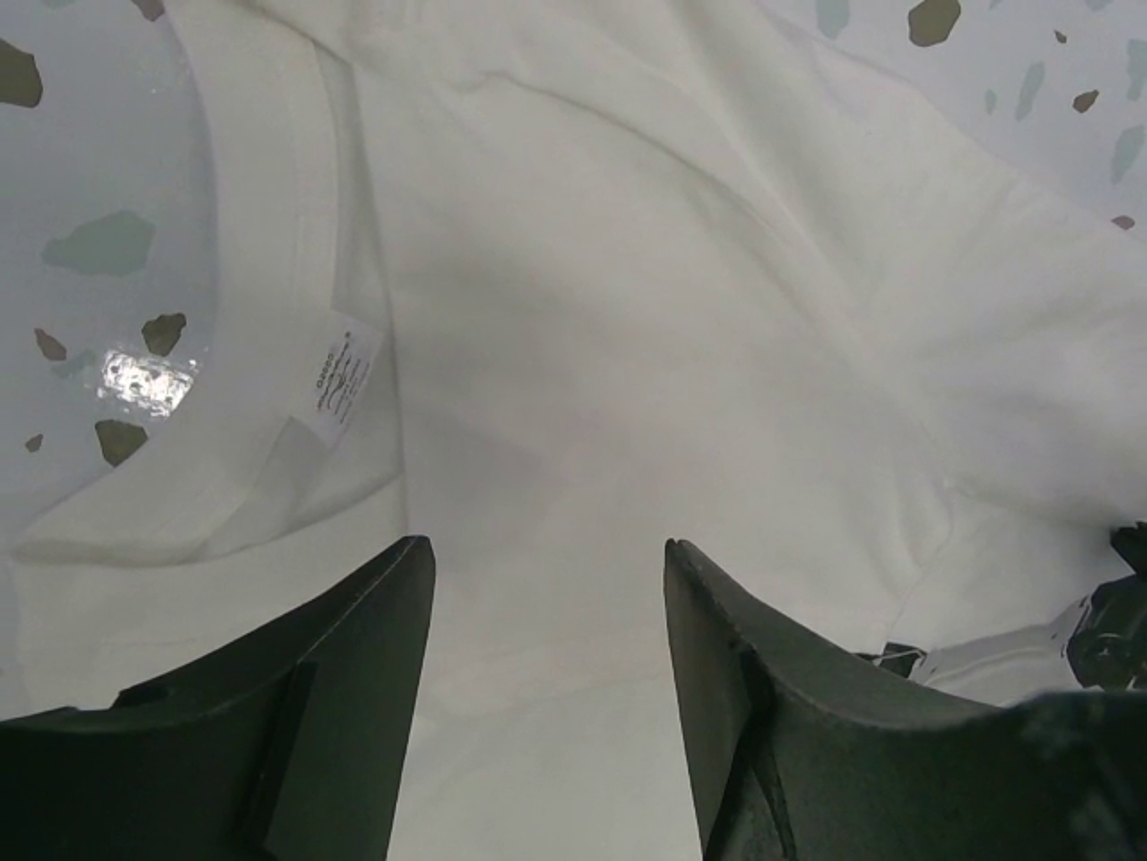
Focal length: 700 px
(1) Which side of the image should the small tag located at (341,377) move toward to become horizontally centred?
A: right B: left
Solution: A
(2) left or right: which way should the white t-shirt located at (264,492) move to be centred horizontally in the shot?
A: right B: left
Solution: A
